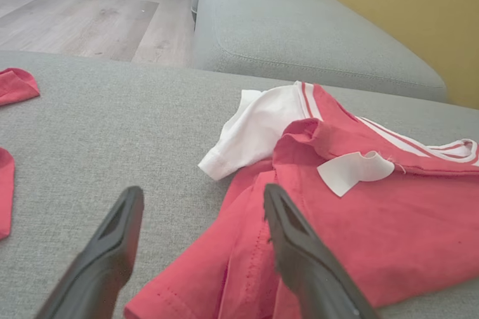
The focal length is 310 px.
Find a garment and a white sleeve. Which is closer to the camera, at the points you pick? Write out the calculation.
Garment: at (465, 205), depth ≈ 22.4 cm
White sleeve: at (273, 107), depth ≈ 24.9 cm
Comparison: 22.4 < 24.9
Closer: garment
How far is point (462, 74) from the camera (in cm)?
69.8
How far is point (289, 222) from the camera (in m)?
0.086
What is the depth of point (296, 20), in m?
0.768
